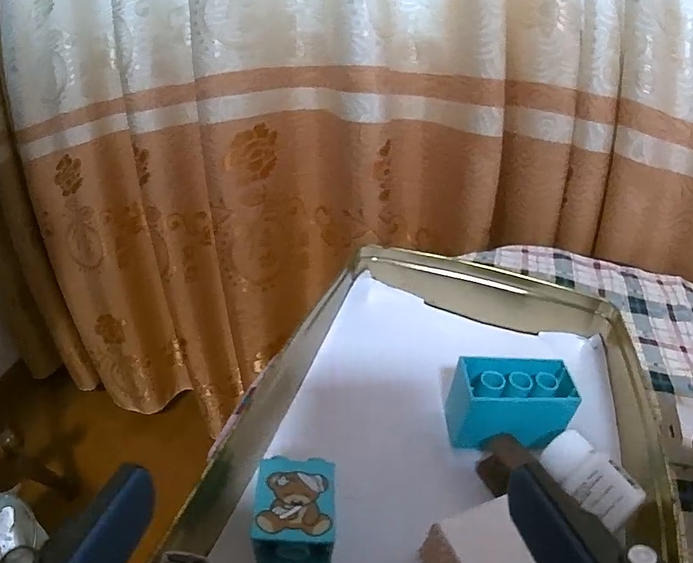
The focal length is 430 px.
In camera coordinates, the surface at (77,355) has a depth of 91 centimetres.
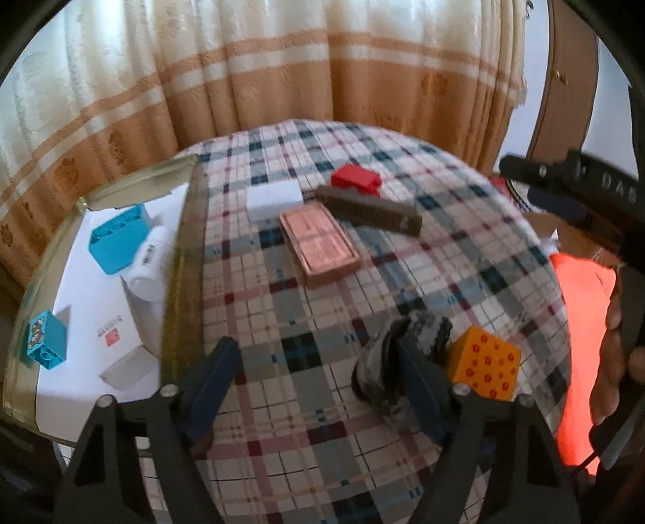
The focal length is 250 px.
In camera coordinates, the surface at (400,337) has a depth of 11 centimetres.
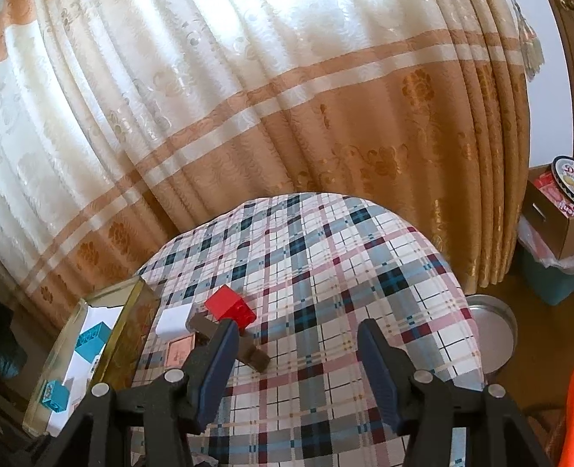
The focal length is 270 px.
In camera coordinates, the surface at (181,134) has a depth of 44 centimetres.
